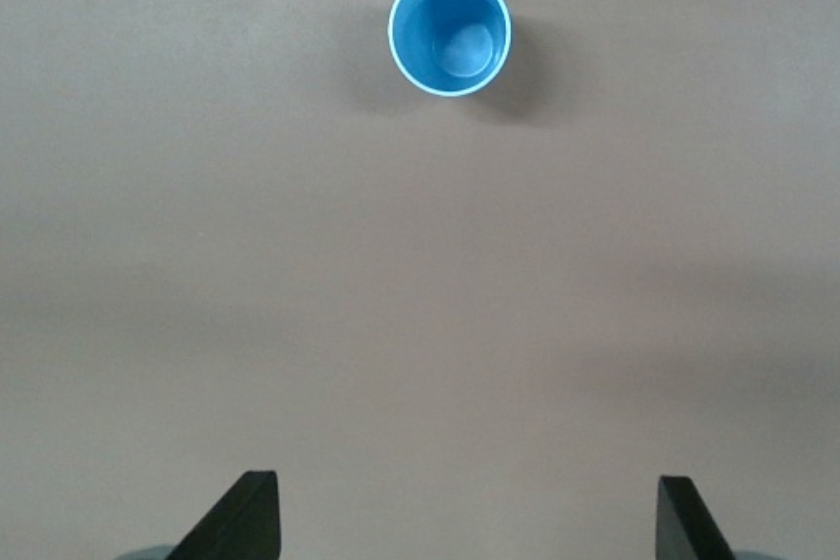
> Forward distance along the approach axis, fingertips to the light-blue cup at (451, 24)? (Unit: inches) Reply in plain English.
Ignoring sideways offset, the light-blue cup at (451, 24) is ahead of the fingertips along the tool axis by 14.3 inches.
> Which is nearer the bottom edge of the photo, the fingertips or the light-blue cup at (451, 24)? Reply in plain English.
The fingertips are nearer the bottom of the photo than the light-blue cup at (451, 24).
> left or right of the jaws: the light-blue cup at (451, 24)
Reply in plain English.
The side of the gripper that the light-blue cup at (451, 24) is on is the left.
